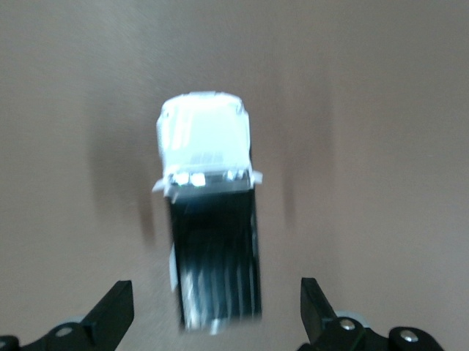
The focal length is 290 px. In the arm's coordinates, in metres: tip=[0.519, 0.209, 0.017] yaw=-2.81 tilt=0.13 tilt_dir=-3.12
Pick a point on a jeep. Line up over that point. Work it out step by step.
Jeep: at (208, 212)
Spot straight below the gripper: (218, 285)
Gap right in the image ≈ -0.005 m
Gap up in the image ≈ 0.048 m
Image right, in the arm's axes = (cos(yaw), sin(yaw)) = (cos(-2.81), sin(-2.81)) = (-0.946, -0.326)
Image up, in the arm's axes = (-sin(yaw), cos(yaw)) = (0.326, -0.946)
Move = gap right × image right + gap up × image up = -0.005 × (-0.946, -0.326) + 0.048 × (0.326, -0.946) = (0.020, -0.044) m
Target = tip + move = (0.519, 0.209) + (0.020, -0.044) = (0.539, 0.165) m
Distance to move = √(0.020² + (-0.044)²) = 0.048 m
Lined up before the move (within 0.02 m)? 0.048 ≥ 0.02, so no
